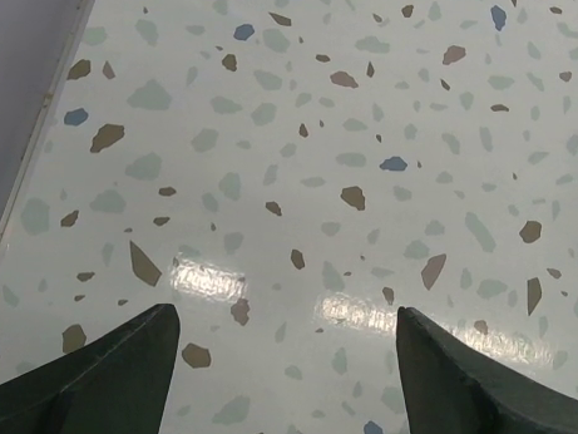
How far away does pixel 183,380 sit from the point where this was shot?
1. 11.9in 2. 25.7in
1
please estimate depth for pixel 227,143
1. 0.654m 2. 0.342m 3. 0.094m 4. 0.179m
2
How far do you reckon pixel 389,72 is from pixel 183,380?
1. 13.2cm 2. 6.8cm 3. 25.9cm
3
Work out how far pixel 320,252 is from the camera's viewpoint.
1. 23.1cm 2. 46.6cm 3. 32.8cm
3
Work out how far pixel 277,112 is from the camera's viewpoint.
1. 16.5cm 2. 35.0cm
2
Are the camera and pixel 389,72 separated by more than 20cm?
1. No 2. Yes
2
